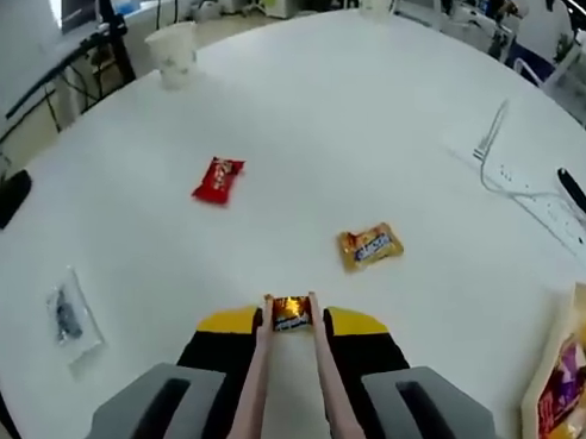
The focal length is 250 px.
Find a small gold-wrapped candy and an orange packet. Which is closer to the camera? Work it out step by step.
Small gold-wrapped candy: pixel (291, 312), depth ~ 12.6 cm
Orange packet: pixel (371, 246), depth ~ 16.1 cm
Comparison: 12.6 < 16.1
Closer: small gold-wrapped candy
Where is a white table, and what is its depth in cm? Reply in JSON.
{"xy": [385, 111], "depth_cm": 26.9}
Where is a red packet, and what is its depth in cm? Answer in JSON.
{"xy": [218, 180], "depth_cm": 19.3}
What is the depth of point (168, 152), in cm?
23.0
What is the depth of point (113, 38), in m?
0.403
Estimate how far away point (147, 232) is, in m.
0.175
